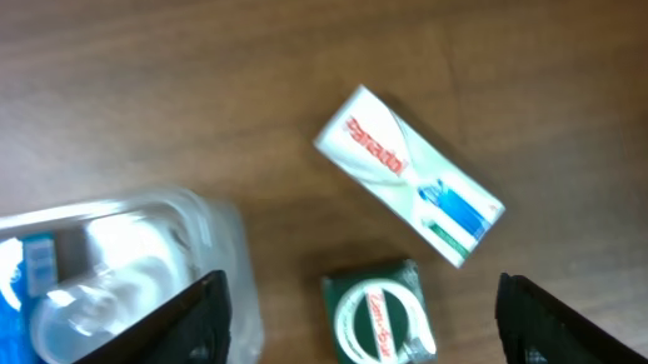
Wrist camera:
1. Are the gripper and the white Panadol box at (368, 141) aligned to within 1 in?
no
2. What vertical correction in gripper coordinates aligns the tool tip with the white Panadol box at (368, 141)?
down: 36 mm
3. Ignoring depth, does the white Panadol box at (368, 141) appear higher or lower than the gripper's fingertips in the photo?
higher
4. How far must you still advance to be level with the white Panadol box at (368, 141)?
roughly 163 mm
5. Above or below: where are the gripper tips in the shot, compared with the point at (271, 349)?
above
